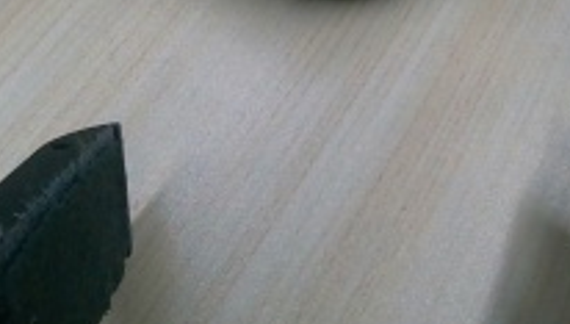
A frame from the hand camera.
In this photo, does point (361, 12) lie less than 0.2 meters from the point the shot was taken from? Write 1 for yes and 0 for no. 1
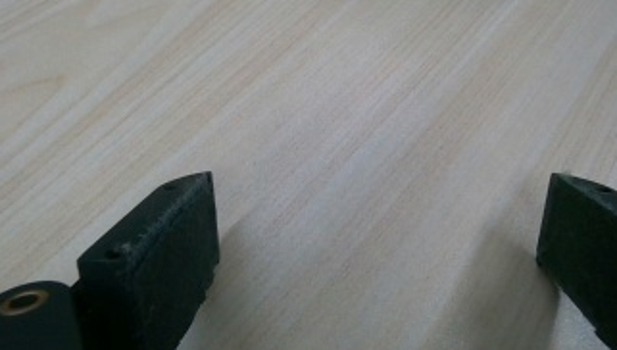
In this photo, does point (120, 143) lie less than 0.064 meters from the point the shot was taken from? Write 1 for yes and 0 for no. 0
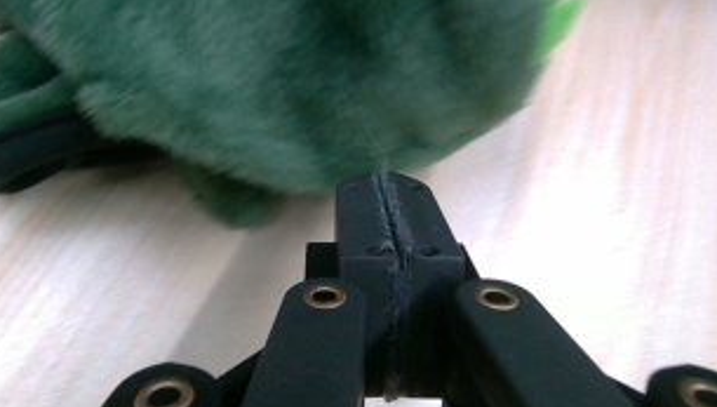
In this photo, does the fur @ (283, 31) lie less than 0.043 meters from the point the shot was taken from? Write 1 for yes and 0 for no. 0
